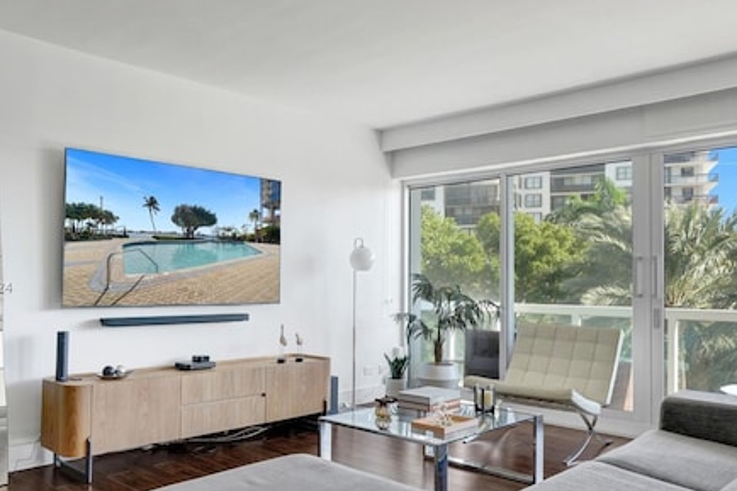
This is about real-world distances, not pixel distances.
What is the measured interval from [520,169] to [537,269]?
0.86 metres

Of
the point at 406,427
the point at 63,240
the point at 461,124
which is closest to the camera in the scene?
the point at 406,427

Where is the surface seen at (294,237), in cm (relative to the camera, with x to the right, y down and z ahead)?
(-62, -7, 513)

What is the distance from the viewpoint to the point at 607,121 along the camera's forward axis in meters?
4.79

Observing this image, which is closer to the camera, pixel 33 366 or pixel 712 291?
pixel 33 366

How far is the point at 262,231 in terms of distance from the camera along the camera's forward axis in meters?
4.80

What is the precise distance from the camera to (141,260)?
4.03 meters

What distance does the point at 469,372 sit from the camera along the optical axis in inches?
217

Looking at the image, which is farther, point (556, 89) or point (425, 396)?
point (556, 89)

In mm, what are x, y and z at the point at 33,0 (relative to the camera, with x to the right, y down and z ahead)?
(-1715, -1245, 3169)

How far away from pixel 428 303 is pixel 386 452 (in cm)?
213

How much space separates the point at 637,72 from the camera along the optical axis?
439 centimetres

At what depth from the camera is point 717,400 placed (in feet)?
8.81

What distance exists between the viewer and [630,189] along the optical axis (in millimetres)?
4794

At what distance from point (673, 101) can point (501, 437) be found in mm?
2630

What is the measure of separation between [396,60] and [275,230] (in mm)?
1625

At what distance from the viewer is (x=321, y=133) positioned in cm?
544

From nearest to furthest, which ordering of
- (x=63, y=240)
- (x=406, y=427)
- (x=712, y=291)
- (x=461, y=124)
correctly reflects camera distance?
1. (x=406, y=427)
2. (x=63, y=240)
3. (x=712, y=291)
4. (x=461, y=124)

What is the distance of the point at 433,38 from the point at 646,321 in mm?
2559

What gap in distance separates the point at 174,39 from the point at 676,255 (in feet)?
12.2

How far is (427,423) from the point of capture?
2.99 m

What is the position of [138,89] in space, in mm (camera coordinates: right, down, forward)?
(-1549, -1045, 4165)

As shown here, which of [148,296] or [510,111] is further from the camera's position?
[510,111]
